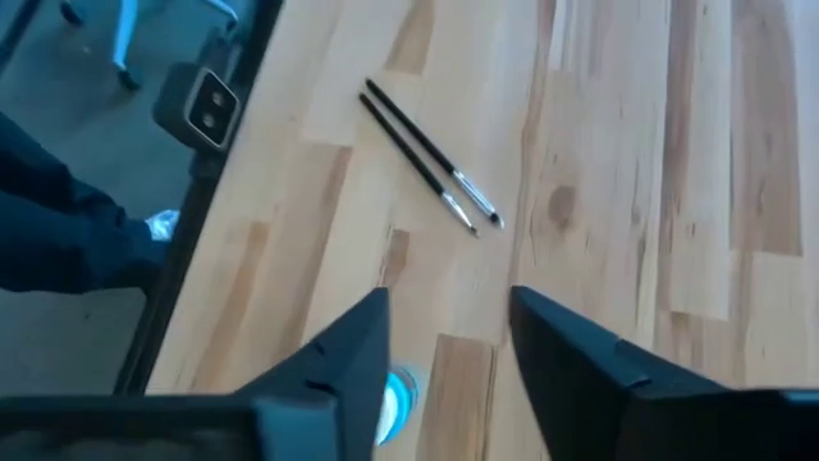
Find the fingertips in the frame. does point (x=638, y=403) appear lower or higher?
Lower.
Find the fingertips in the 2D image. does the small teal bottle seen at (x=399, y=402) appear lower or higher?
Lower.
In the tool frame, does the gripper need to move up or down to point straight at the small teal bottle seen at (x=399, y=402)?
Down.
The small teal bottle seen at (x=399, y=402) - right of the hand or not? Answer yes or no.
No.
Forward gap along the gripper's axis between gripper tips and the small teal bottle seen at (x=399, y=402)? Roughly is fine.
2 inches.
